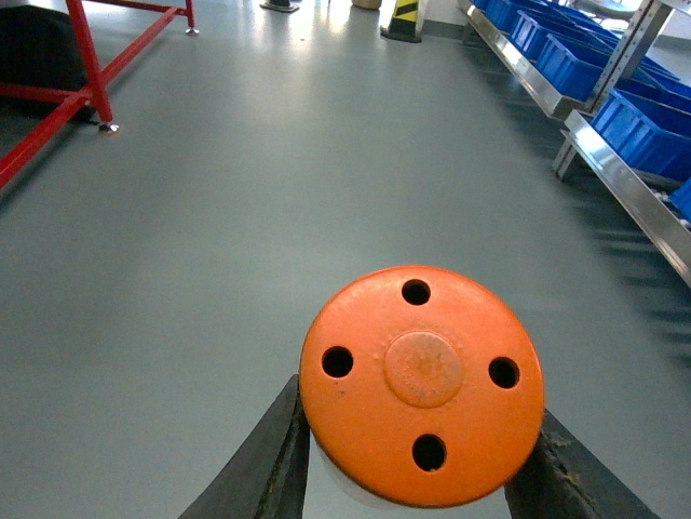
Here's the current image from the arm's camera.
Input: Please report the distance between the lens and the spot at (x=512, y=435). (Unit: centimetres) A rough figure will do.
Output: 7 cm
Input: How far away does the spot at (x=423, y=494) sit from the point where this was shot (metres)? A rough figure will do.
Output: 0.07 m
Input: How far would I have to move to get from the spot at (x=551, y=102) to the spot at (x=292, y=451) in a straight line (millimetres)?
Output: 2308 mm
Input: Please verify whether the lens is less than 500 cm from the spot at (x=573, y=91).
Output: Yes
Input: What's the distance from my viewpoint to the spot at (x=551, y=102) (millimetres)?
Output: 2017 mm
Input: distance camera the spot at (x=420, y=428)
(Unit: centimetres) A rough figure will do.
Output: 7 cm
